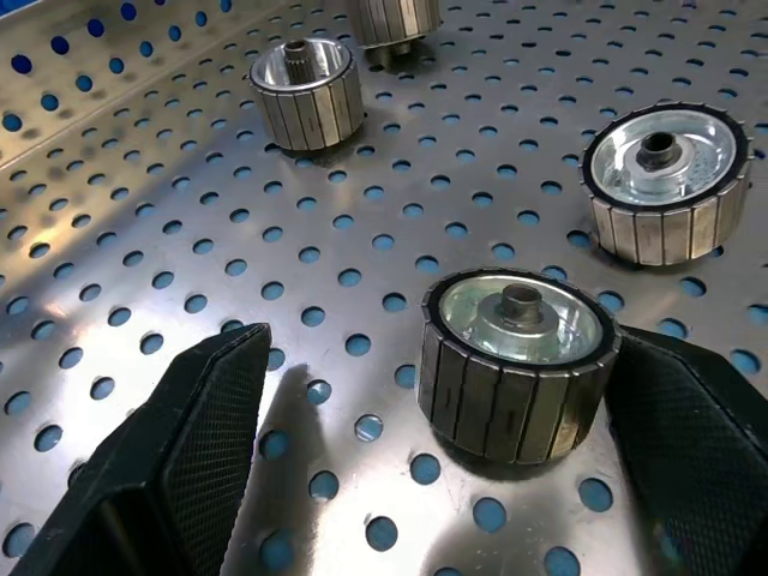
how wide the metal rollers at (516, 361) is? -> ~32 millimeters
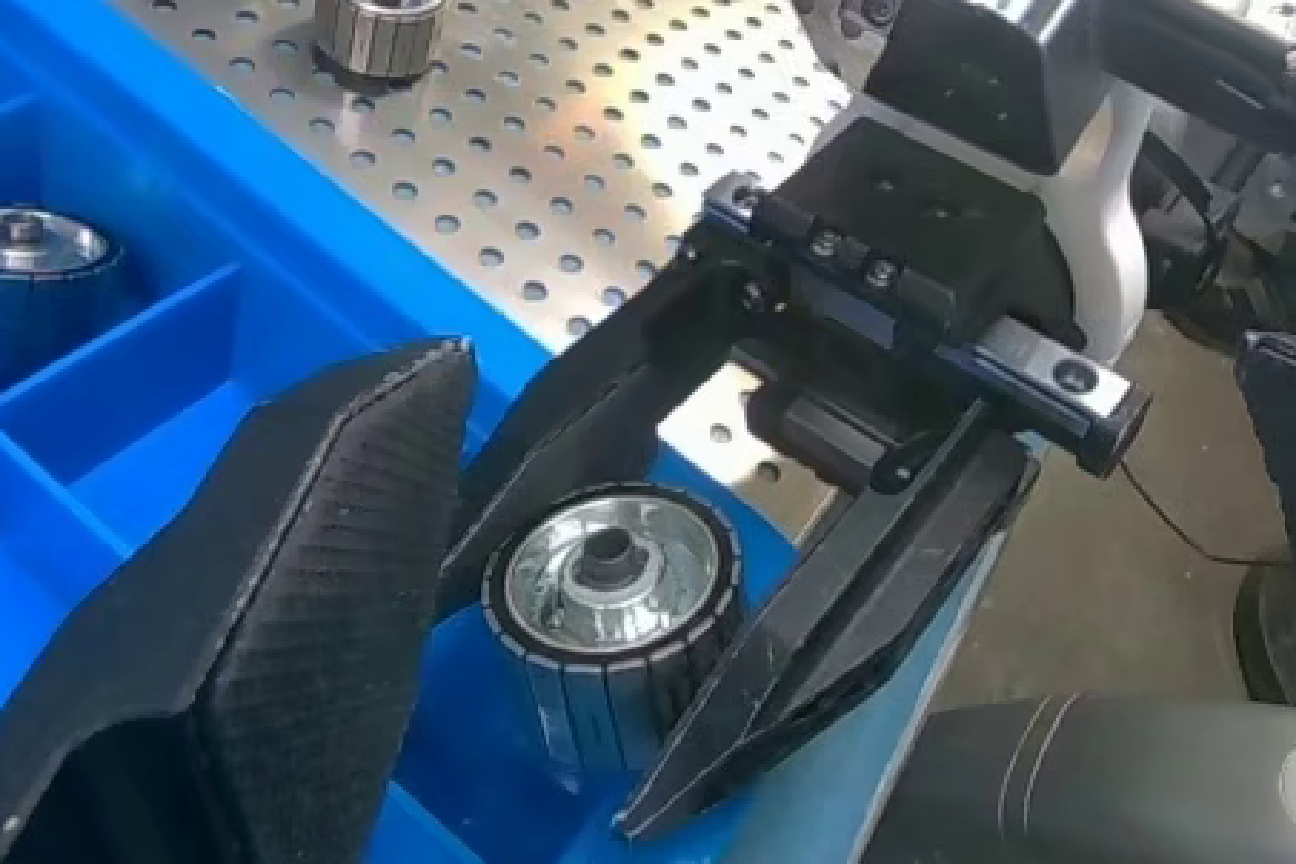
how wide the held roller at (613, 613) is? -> ~32 millimeters
